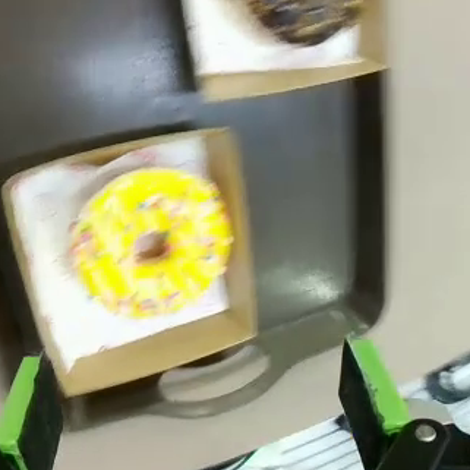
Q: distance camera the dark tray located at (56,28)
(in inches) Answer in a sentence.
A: From the viewpoint of this photo, the dark tray located at (56,28) is 11.4 in away.
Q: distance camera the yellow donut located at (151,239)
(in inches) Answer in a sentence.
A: From the viewpoint of this photo, the yellow donut located at (151,239) is 12.3 in away.
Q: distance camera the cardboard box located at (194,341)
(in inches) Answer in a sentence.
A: From the viewpoint of this photo, the cardboard box located at (194,341) is 13.7 in away.
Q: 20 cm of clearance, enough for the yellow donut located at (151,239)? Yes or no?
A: Yes
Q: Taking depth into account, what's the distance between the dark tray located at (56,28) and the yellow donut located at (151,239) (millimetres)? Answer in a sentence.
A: The distance from the dark tray located at (56,28) to the yellow donut located at (151,239) is 137 mm.
